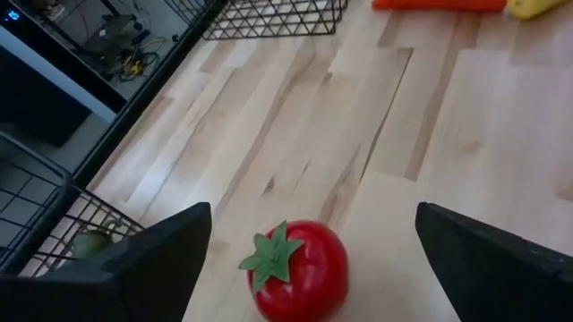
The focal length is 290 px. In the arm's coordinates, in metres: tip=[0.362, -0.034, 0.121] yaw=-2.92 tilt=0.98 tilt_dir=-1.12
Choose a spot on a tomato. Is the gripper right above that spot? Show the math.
Tomato: at (300, 267)
Where the gripper would land: (361, 284)
Offset right in the image: about -0.028 m
Offset up in the image: about -0.001 m
Image right, in the arm's axes = (cos(yaw), sin(yaw)) = (cos(-2.92), sin(-2.92)) = (-0.976, -0.220)
Image up, in the arm's axes = (-sin(yaw), cos(yaw)) = (0.220, -0.976)
Move = offset right * image right + offset up * image up = -0.028 * (-0.976, -0.220) + (-0.001) * (0.220, -0.976) = (0.027, 0.007) m
New position = tip + move = (0.362, -0.034) + (0.027, 0.007) = (0.389, -0.027) m
Distance to move = sqrt(0.027^2 + 0.007^2) = 0.028 m
Lined up (within 0.02 m)? 0.028 >= 0.02, so no
